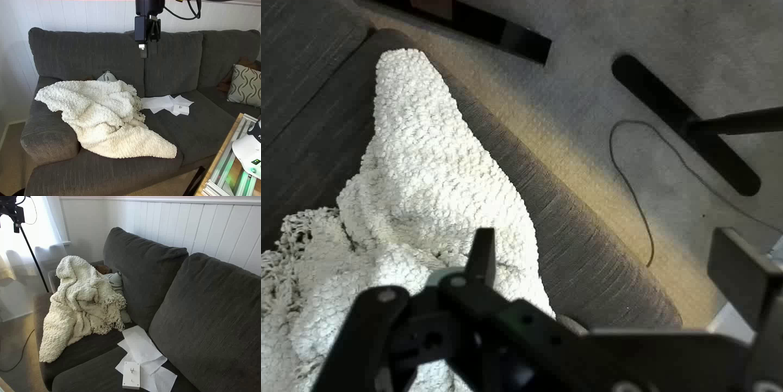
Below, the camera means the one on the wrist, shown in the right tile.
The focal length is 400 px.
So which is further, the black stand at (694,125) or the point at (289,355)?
The black stand at (694,125)
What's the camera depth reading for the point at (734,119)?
Approximately 99.7cm
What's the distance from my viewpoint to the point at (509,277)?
Approximately 60.0cm
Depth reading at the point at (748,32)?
Approximately 123.1cm
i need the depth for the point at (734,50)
Approximately 123.4cm
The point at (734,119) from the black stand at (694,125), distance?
Approximately 22.1cm
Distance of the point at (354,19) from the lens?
Approximately 71.4cm
